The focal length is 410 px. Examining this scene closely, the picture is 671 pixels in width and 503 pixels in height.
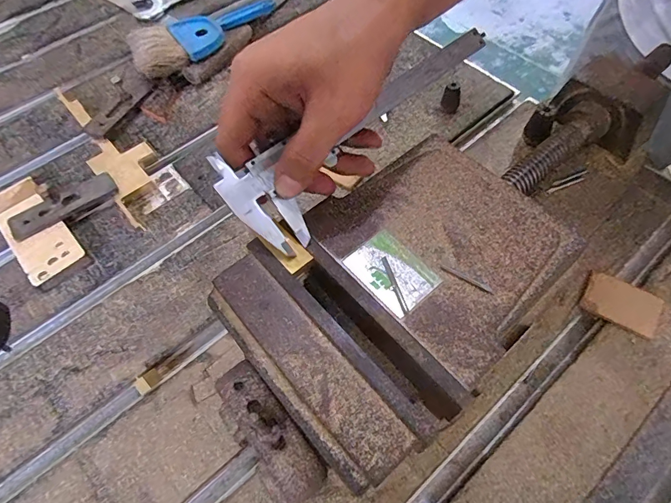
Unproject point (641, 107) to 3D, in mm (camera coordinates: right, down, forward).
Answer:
(229, -108, 302)

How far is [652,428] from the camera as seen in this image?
28.3cm

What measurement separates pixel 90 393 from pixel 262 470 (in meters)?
0.154

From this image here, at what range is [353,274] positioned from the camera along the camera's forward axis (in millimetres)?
243

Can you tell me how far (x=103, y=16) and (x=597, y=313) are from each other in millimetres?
724

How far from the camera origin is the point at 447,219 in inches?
10.19

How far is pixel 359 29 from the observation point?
0.696 feet

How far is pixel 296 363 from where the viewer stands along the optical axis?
0.220 meters

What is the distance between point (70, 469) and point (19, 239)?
21.7 centimetres

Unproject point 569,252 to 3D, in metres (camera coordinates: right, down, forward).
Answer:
(0.140, 0.000, 0.243)

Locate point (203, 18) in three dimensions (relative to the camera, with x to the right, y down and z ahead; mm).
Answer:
(-179, -318, 565)

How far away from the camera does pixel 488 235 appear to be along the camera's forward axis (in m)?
0.251

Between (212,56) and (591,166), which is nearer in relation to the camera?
(591,166)

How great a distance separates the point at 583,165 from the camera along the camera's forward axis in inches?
12.55

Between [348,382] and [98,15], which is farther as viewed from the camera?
[98,15]

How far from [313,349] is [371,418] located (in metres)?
0.046

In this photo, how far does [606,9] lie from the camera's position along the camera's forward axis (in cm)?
46.0

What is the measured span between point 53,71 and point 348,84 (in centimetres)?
51.4

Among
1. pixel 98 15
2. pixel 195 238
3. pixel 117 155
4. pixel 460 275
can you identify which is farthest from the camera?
pixel 98 15

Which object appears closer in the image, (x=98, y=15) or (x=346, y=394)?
(x=346, y=394)

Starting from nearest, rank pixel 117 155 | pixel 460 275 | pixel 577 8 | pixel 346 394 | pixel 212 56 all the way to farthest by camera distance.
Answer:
pixel 346 394, pixel 460 275, pixel 117 155, pixel 212 56, pixel 577 8

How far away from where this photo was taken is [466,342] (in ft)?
0.716
